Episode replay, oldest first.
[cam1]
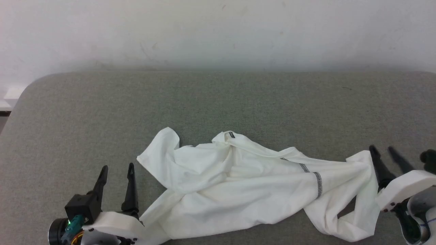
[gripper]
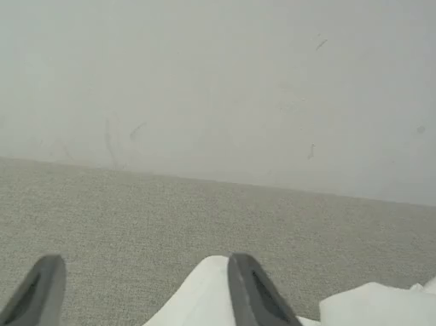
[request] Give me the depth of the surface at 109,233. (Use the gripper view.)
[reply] Approx. 300 mm.
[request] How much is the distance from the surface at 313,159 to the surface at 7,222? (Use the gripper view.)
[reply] Approx. 403 mm.
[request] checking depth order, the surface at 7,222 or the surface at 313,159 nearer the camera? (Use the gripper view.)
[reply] The surface at 7,222.
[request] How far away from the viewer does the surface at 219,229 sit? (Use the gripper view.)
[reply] Approx. 327 mm.
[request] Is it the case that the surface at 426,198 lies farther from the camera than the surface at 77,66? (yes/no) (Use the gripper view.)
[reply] Yes.
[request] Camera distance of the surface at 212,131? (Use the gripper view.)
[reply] Approx. 553 mm.
